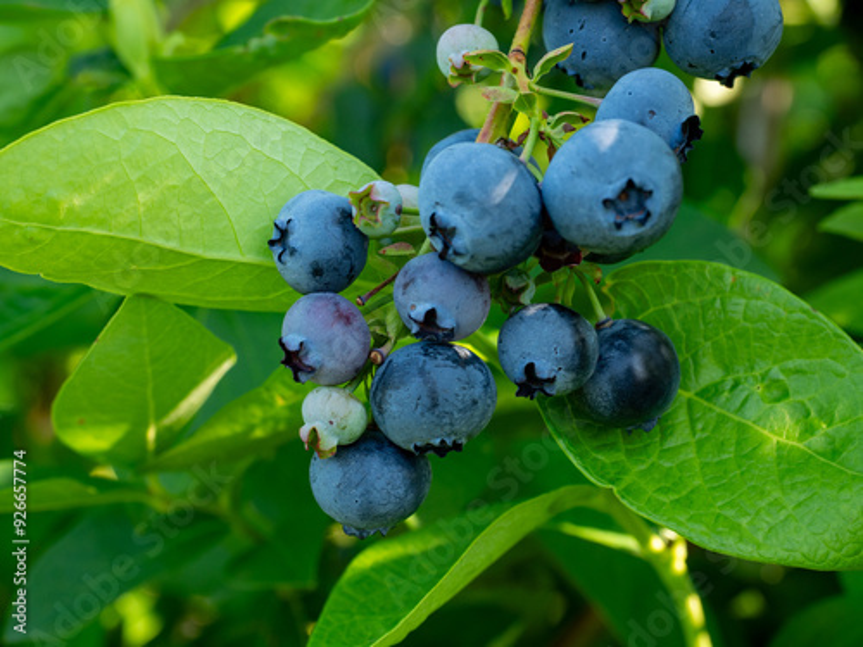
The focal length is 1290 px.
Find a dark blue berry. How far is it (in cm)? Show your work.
Location: (370, 485)
Edge pixels: (313, 490), (430, 478)
Size in the image = √((430 − 313)² + (490 − 478)²) = 118 px
Actual size ≈ 1.4 cm
Distance = focal length × actual size ÷ size in the image = 1290 × 1.4 ÷ 118 = 15.3 cm
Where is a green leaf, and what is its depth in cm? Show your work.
Location: (138, 382)
Edge pixels: (71, 447), (201, 325)
Size in the image = √((201 − 71)² + (447 − 325)²) = 178 px
Actual size ≈ 2.6 cm
Distance = focal length × actual size ÷ size in the image = 1290 × 2.6 ÷ 178 = 18.8 cm
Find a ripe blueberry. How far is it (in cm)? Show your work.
Location: (613, 188)
Edge pixels: (549, 216), (677, 161)
Size in the image = √((677 − 549)² + (216 − 161)²) = 139 px
Actual size ≈ 1.5 cm
Distance = focal length × actual size ÷ size in the image = 1290 × 1.5 ÷ 139 = 13.9 cm
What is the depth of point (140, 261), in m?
0.158
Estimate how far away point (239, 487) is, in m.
0.220
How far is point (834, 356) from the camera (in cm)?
16.0
